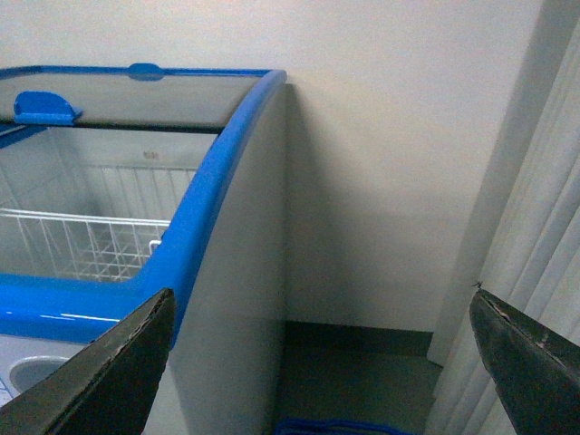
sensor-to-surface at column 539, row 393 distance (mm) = 75
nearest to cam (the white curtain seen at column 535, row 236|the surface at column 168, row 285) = surface at column 168, row 285
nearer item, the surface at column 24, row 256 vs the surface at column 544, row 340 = surface at column 544, row 340
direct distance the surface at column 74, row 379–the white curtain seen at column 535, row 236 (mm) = 602
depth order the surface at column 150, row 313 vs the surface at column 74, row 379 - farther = surface at column 150, row 313
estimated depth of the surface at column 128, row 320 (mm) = 84
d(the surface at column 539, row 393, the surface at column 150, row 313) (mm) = 88
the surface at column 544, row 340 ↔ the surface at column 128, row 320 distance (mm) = 92
